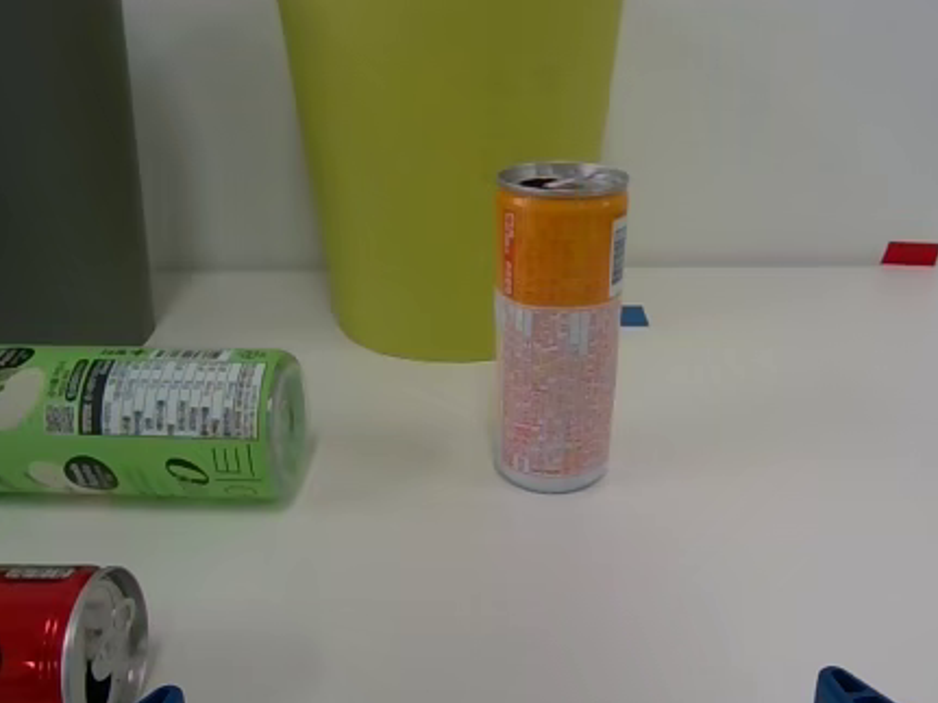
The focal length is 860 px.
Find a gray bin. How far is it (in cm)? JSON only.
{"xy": [62, 127], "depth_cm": 42.9}
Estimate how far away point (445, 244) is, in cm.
46.0
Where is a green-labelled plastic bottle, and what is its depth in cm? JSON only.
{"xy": [146, 421], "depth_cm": 33.6}
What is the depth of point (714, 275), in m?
0.643
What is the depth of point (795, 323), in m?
0.560
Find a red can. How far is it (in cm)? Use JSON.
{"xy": [62, 651], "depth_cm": 22.9}
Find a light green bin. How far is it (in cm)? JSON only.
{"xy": [453, 127], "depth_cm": 42.5}
